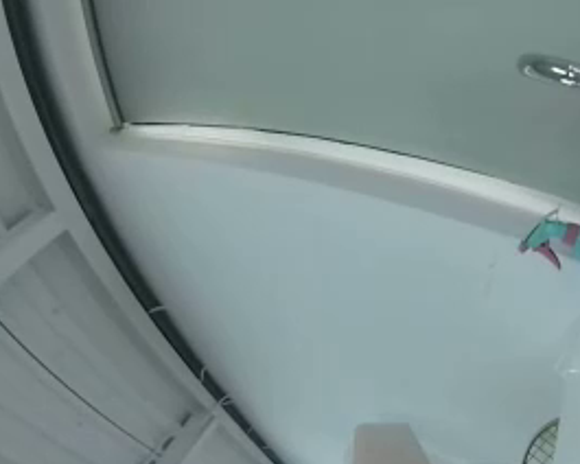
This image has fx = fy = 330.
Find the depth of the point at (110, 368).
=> Roughly 199.2 cm.
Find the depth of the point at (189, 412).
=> Roughly 255.9 cm.
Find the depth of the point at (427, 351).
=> Roughly 75.8 cm.
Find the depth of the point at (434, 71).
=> Roughly 61.8 cm.
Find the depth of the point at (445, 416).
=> Roughly 86.4 cm.
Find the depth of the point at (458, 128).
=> Roughly 63.3 cm.
